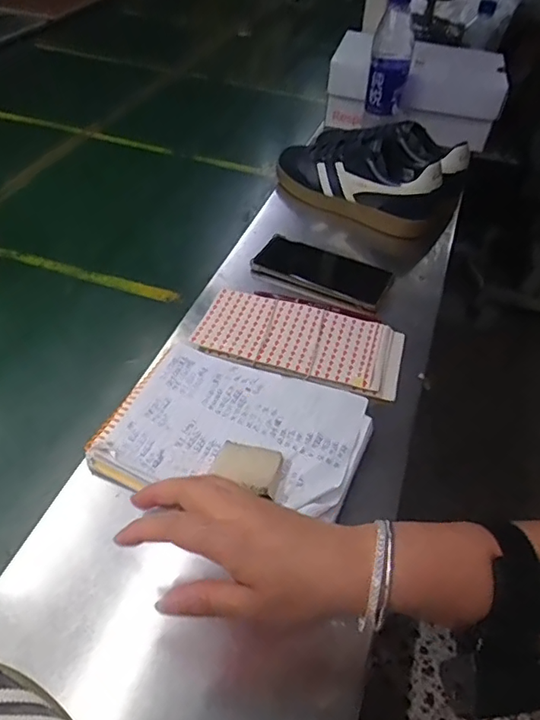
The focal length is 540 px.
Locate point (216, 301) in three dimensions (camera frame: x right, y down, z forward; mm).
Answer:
(-60, -65, 604)

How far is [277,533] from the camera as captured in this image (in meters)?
0.31

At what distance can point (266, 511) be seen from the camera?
0.32 metres

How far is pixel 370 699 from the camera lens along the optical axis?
1.453 ft

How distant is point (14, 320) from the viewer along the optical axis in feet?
2.07

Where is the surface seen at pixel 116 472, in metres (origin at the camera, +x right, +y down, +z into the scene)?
(-0.127, 0.093, 0.449)

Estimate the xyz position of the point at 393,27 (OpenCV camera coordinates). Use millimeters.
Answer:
(175, -470, 769)

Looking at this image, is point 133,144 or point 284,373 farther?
point 133,144

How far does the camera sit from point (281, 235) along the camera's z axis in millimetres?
696

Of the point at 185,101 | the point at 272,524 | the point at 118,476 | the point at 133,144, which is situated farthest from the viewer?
the point at 185,101

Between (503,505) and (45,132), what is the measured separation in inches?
53.31

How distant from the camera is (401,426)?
0.51 m

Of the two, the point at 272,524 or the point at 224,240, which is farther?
the point at 224,240

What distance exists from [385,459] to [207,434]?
163mm

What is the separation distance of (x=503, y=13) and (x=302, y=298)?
124.2cm

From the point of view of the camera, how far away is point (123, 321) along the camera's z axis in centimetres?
61.7

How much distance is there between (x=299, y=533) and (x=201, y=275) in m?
0.43

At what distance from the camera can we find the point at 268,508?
0.33m

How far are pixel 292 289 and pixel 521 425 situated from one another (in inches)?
42.43

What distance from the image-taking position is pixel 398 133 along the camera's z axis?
2.421ft

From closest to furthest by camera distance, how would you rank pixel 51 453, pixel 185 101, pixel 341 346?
pixel 51 453
pixel 341 346
pixel 185 101

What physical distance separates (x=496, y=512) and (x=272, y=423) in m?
1.12

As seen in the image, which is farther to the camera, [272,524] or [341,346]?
[341,346]
